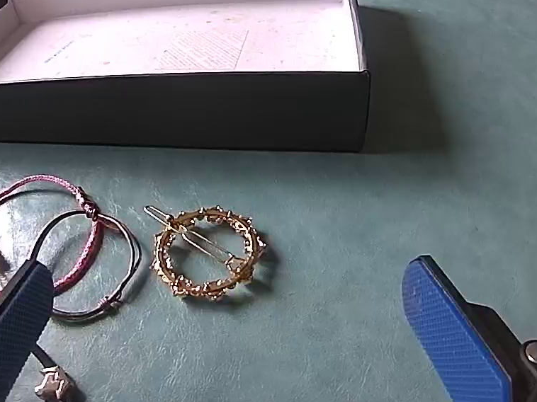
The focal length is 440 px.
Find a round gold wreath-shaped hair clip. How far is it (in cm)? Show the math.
Pixel: (179, 228)
Edge pixels: (154, 252), (262, 253)
Apparent size = sqrt((262 - 154)^2 + (253 - 252)^2) = 108 px
True size: about 4.0 cm
Distance from the camera = focal length * true size / apparent size = 440 * 4.0 / 108 = 16.3 cm
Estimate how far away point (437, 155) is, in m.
0.181
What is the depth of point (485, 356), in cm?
6.4
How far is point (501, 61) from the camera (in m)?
0.230
